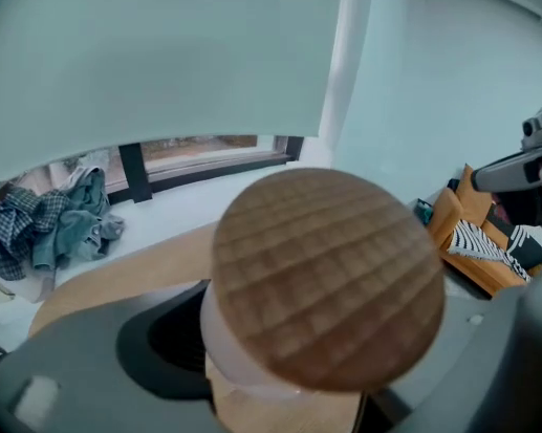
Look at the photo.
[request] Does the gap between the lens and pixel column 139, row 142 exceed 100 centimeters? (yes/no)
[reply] no
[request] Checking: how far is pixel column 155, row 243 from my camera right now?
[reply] 40.1 centimeters
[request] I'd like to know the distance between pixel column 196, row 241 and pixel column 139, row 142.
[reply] 38.1 centimeters
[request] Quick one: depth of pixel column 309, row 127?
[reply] 76.5 centimeters
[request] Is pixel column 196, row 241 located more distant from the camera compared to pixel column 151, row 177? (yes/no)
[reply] no
